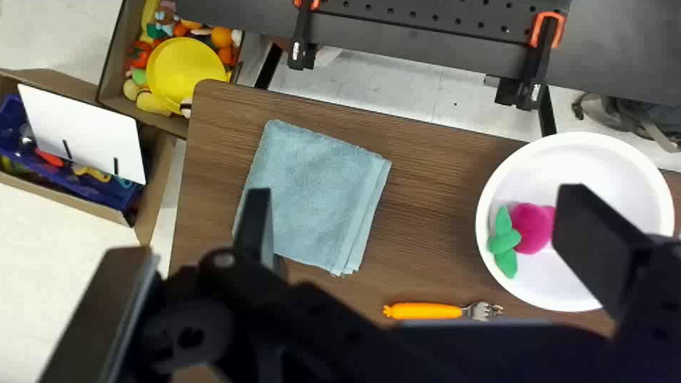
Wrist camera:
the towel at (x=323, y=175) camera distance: 62.5 centimeters
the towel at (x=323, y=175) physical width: 16.5 centimeters
